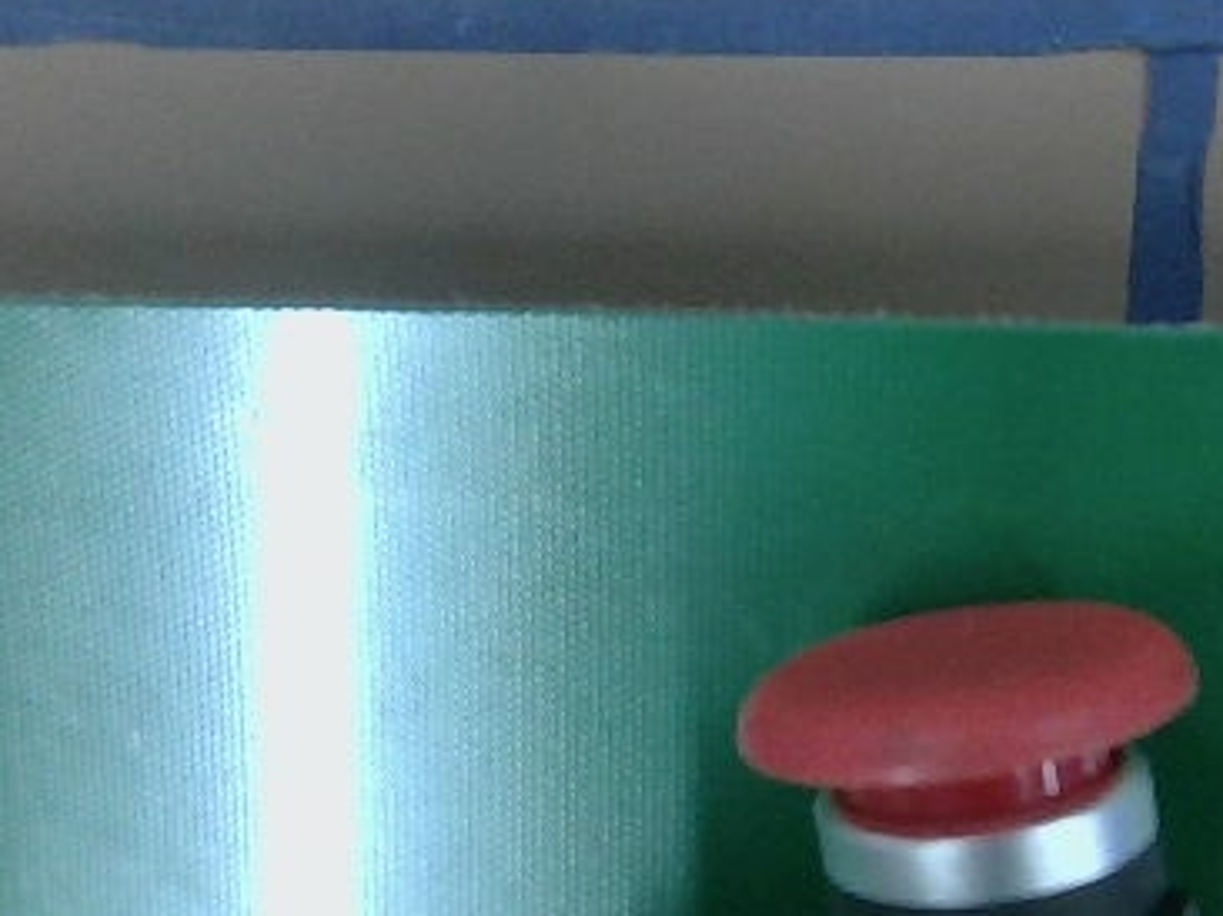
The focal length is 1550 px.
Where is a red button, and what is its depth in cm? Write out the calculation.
Pixel: (980, 720)
Edge pixels: (739, 739), (1192, 701)
Span in pixels = sqrt((1192 - 739)**2 + (739 - 701)**2) = 455 px
True span ~ 4.2 cm
Distance = focal length * true span / span in pixels = 1550 * 4.2 / 455 = 14.3 cm
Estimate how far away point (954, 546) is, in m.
0.154
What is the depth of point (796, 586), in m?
0.157
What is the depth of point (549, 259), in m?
0.226
